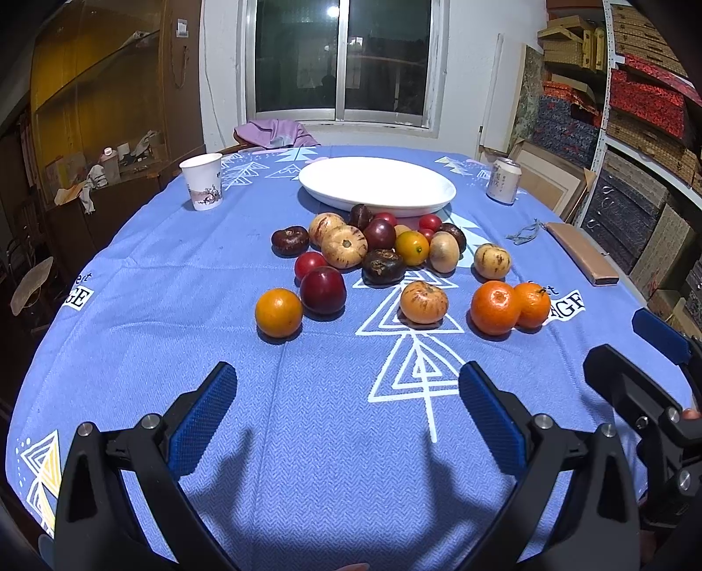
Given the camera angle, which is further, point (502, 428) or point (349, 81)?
point (349, 81)

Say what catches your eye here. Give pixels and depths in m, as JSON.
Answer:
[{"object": "dark red plum", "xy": [323, 290], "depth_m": 0.210}, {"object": "empty white plate", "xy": [377, 185], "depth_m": 0.454}, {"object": "paper cup", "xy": [202, 187], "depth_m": 0.360}, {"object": "striped orange-brown fruit", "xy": [424, 301], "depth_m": 0.206}]

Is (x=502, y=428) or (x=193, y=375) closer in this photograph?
(x=502, y=428)

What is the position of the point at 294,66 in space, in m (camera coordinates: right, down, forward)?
(-0.304, -1.299, 1.153)

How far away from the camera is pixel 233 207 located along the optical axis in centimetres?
38.6

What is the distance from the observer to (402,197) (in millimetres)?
417

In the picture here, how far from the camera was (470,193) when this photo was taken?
1.607ft

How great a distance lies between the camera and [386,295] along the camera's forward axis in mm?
250

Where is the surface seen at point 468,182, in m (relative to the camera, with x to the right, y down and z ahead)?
(0.282, -0.248, 0.548)

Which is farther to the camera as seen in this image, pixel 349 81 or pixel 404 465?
pixel 349 81

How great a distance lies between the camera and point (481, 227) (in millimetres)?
372

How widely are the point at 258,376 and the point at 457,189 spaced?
0.51 metres

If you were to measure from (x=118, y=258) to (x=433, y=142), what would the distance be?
5.339 ft

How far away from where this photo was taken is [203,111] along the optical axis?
1.13m

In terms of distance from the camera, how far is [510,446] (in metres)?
0.06

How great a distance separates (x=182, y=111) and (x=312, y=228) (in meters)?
1.29

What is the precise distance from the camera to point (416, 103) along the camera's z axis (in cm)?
133.2

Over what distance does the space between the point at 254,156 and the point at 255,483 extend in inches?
28.22
